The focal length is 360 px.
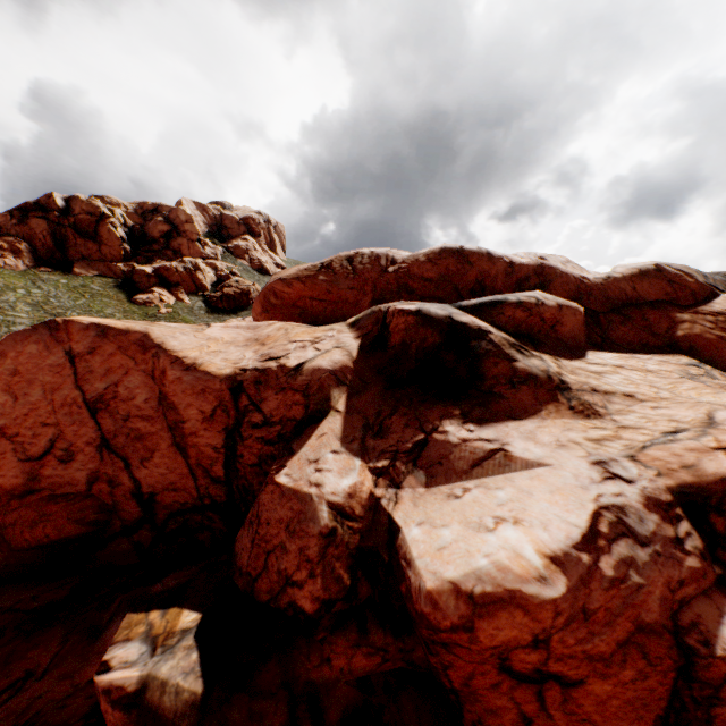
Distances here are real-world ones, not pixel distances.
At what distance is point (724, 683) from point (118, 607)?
1642 cm

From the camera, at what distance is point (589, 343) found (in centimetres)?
1992

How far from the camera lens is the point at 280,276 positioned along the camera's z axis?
2714cm

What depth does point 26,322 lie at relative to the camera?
4031 cm

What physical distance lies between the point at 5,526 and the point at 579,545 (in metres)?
22.0

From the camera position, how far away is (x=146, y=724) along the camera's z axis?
8.37 m

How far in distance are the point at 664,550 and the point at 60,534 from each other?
69.4 ft

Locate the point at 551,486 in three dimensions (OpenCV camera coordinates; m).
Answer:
(5.37, 3.50, 10.31)

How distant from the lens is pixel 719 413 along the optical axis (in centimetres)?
1170

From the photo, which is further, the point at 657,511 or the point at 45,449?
the point at 45,449

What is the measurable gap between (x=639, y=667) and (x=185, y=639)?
10829 millimetres

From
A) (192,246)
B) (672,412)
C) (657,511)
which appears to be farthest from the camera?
(192,246)

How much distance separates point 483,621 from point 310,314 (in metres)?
20.6

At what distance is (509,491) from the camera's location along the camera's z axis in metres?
10.7

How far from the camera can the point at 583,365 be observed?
16547mm

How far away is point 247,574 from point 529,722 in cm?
841

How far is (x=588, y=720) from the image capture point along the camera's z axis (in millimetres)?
7805

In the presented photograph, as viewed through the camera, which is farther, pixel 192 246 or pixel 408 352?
pixel 192 246

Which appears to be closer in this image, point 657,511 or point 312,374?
point 657,511

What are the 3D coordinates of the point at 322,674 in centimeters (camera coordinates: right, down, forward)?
(-105, 812, 947)

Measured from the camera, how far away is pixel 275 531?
11555 mm

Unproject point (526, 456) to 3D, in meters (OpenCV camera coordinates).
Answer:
(5.32, 3.04, 11.78)

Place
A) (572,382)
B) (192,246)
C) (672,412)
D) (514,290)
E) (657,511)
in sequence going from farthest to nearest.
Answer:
(192,246)
(514,290)
(572,382)
(672,412)
(657,511)
